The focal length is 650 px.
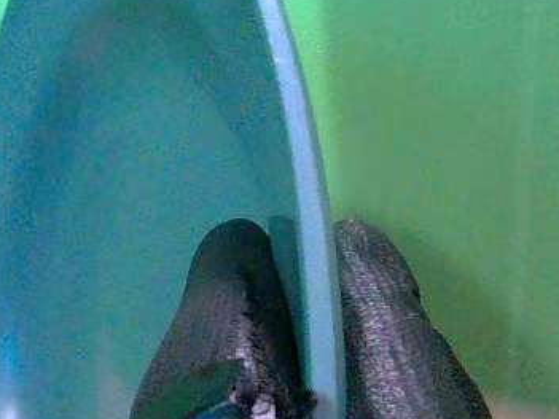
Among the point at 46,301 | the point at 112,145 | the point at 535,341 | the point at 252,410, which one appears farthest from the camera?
the point at 535,341

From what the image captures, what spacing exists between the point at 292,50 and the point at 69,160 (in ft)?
0.437

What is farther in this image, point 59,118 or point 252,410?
point 59,118

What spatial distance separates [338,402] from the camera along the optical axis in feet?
0.206

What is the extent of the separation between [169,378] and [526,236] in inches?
9.02

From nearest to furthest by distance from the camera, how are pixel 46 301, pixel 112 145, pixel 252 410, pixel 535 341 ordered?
1. pixel 252 410
2. pixel 112 145
3. pixel 46 301
4. pixel 535 341

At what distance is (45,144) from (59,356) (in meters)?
0.066

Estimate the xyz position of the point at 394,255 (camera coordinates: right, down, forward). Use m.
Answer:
(0.014, 0.006, 0.080)

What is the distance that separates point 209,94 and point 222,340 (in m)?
0.062

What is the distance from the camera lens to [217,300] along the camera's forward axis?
71 mm

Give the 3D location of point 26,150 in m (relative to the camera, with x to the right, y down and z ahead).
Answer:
(-0.082, -0.019, 0.203)

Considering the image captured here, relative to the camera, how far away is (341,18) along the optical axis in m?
0.269

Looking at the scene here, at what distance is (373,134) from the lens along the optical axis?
28.4 centimetres

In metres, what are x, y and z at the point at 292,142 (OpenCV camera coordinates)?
(0.001, -0.007, 0.069)

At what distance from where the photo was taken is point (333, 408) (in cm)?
6.2

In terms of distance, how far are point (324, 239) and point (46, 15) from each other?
14.0cm

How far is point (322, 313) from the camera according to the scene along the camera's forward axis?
65 mm

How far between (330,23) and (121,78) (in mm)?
140

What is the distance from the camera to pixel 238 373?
0.200ft

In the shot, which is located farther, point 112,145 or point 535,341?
point 535,341

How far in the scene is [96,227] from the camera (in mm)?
177

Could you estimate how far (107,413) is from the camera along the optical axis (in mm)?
172
